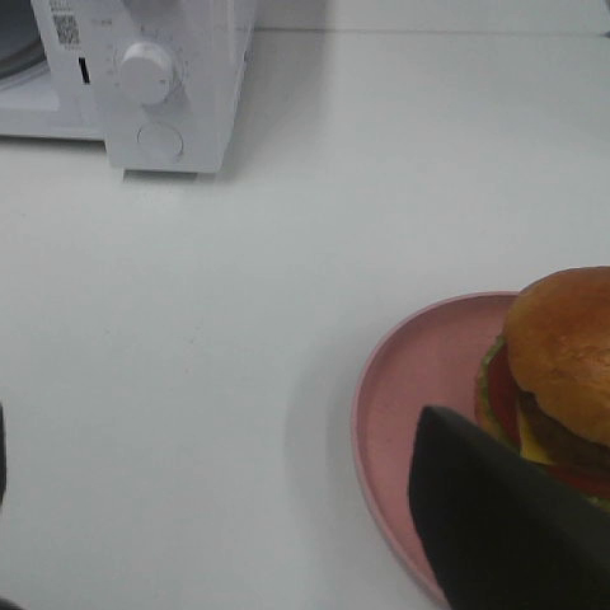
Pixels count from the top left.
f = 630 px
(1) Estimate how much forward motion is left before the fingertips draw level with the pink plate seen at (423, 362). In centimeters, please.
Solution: 22.9 centimeters
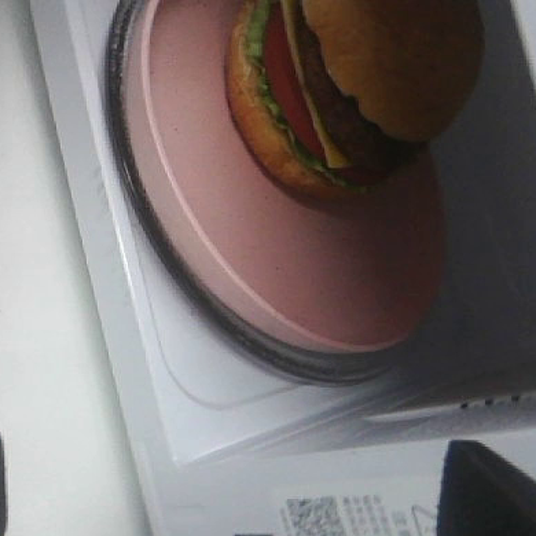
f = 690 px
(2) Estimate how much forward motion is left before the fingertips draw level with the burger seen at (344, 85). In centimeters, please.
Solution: 22.2 centimeters
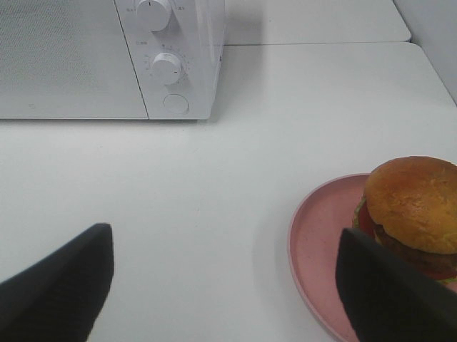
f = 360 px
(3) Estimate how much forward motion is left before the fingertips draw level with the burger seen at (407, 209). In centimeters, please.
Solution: 13.3 centimeters
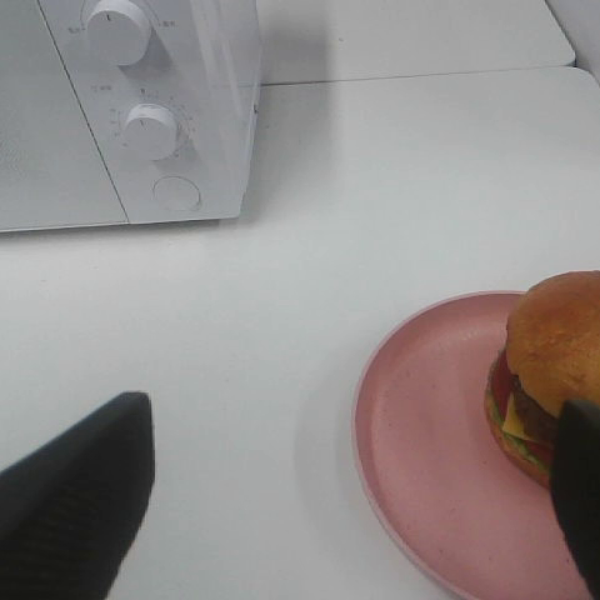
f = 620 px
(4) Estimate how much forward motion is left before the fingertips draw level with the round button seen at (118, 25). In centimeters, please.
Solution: 31.5 centimeters
